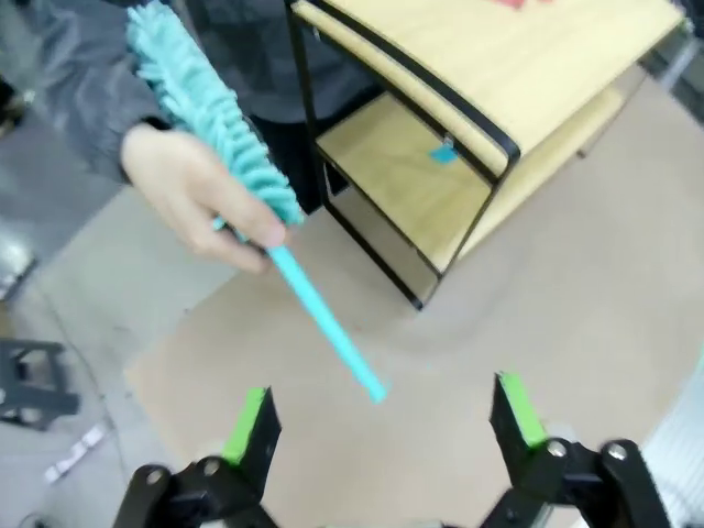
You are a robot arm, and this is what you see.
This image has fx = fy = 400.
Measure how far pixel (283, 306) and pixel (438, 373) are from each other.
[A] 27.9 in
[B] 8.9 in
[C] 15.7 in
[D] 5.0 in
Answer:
B
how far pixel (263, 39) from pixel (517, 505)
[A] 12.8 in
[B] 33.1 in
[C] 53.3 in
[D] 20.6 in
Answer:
D
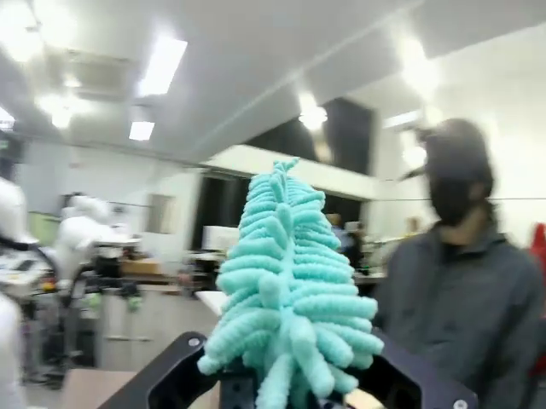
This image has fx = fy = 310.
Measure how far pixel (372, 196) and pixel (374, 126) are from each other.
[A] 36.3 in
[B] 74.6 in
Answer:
B
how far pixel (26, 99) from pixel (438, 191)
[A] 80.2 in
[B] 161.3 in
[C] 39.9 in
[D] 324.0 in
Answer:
B
